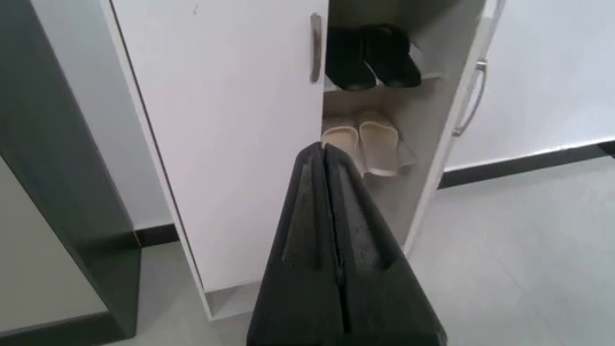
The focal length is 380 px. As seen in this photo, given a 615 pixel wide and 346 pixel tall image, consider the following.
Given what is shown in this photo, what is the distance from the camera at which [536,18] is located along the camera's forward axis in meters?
0.892

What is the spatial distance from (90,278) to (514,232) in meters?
1.066

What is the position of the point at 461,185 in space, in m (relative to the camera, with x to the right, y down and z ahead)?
(0.477, 0.037, 1.179)

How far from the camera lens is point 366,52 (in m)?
0.661

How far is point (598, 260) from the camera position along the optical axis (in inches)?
40.94

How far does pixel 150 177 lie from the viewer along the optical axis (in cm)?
87.1

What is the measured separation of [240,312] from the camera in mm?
888

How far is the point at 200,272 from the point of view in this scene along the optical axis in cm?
73.2

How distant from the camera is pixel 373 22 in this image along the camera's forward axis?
2.516 feet

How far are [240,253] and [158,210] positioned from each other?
1.114 ft

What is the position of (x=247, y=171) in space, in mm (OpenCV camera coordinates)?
(-95, -3, 587)

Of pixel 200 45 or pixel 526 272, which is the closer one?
pixel 200 45

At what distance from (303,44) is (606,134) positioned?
1.292m

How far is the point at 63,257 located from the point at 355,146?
1.871ft

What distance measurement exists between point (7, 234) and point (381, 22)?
75.9 centimetres

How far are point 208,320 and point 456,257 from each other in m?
0.657

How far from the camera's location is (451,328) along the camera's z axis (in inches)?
34.80

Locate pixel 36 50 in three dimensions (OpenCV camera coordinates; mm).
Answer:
(-434, -196, 576)

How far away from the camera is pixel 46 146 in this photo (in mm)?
565

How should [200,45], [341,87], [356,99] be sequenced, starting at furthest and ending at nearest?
[356,99]
[341,87]
[200,45]

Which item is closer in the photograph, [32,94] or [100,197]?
[32,94]

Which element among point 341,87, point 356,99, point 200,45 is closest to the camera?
point 200,45
